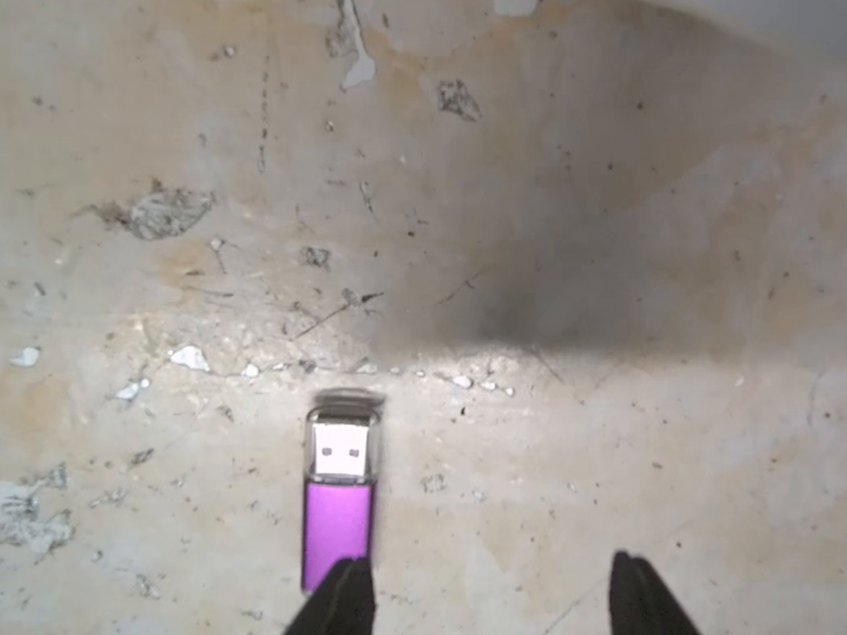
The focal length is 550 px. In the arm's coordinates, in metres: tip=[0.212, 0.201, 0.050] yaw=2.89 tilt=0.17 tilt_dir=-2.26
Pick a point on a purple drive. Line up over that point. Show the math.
Purple drive: pixel (344, 424)
Where the gripper would land: (460, 438)
Offset right in the image: about -0.027 m
Offset up in the image: about 0.009 m
Image right, in the arm's axes = (cos(yaw), sin(yaw)) = (cos(2.89), sin(2.89)) = (-0.969, 0.249)
Image up, in the arm's axes = (-sin(yaw), cos(yaw)) = (-0.249, -0.969)
Move = offset right * image right + offset up * image up = -0.027 * (-0.969, 0.249) + 0.009 * (-0.249, -0.969) = (0.024, -0.015) m
New position = tip + move = (0.212, 0.201) + (0.024, -0.015) = (0.236, 0.186) m
Length of the move = sqrt(0.024^2 + (-0.015)^2) = 0.028 m
Lined up to begin with (within 0.02 m)? 0.028 >= 0.02, so no
